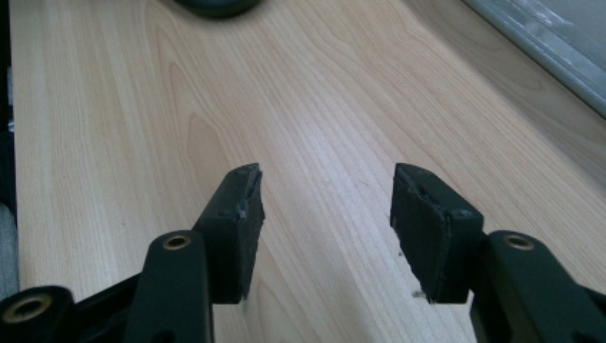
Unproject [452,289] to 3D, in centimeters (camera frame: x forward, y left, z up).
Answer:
(7.7, -3.7, -2.9)

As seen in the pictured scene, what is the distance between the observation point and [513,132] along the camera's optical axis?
7.77 inches

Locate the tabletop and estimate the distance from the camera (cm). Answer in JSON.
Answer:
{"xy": [107, 143], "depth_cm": 22.0}

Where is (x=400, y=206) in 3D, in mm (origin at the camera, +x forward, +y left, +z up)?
(98, -31, -11)

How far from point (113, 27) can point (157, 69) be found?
0.076 metres

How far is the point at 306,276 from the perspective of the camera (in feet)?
0.552

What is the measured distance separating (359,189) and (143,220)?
134 mm

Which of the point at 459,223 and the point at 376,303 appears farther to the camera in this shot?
the point at 376,303

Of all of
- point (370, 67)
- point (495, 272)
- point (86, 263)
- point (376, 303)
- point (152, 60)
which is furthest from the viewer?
point (152, 60)

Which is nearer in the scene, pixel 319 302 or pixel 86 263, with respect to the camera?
pixel 319 302

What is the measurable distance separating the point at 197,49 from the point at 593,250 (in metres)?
0.293

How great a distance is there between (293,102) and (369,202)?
0.090 metres

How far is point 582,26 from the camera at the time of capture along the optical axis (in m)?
0.227

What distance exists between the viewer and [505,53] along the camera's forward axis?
227mm

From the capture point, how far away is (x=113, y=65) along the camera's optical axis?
0.256 m

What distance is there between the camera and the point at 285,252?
175 mm

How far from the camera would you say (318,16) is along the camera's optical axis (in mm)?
261

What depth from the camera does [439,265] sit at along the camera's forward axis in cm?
7.6
